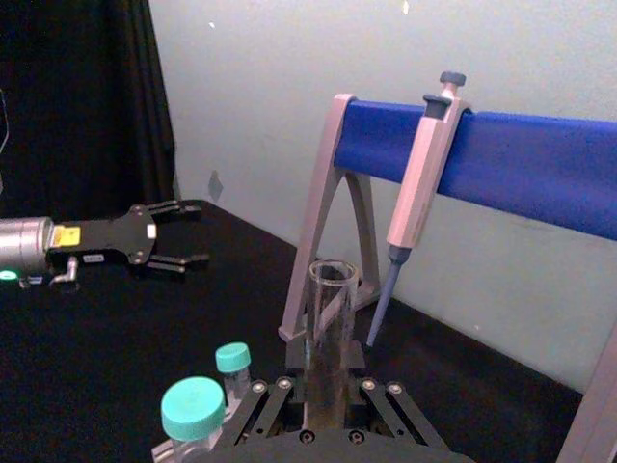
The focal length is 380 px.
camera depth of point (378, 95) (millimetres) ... 477
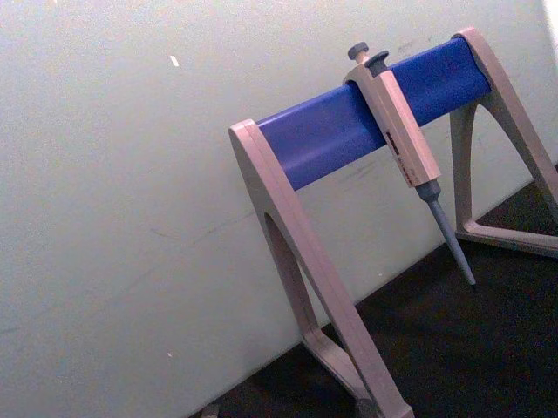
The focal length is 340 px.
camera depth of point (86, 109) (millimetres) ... 348
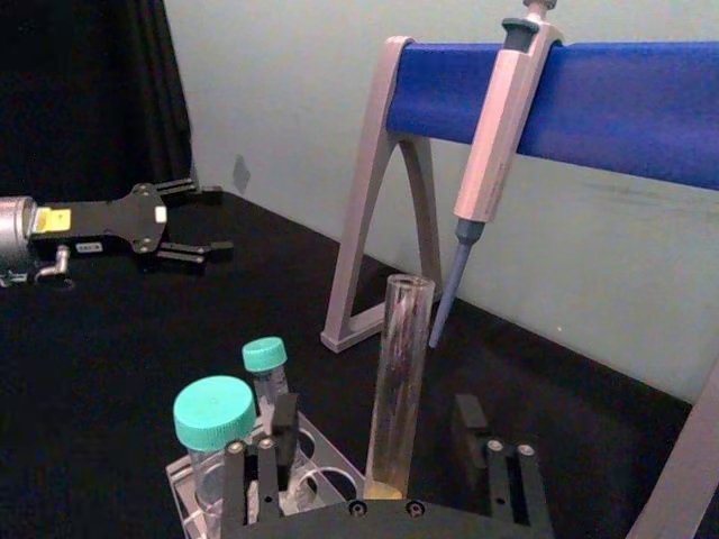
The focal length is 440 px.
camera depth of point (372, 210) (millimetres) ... 388
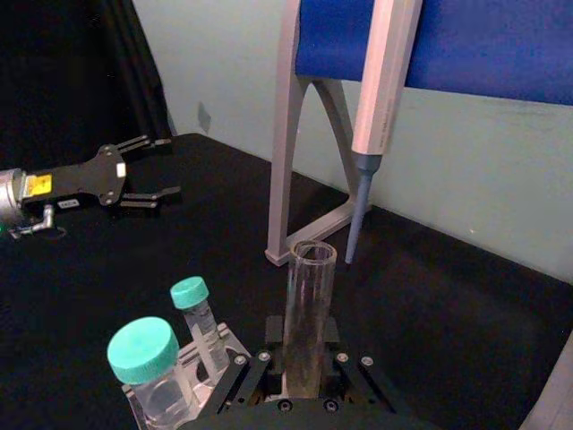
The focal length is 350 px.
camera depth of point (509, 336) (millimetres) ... 295
